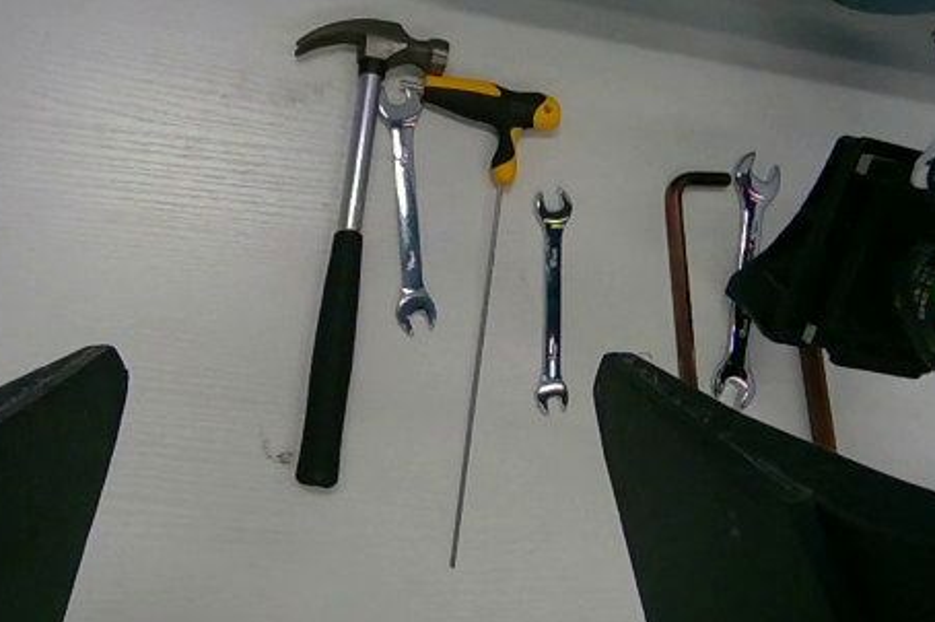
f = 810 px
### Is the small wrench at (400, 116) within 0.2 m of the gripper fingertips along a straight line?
no

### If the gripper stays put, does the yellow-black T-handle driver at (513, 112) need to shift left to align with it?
yes

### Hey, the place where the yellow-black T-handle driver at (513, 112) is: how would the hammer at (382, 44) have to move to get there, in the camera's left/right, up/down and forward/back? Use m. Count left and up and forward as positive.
-0.07, -0.03, 0.01

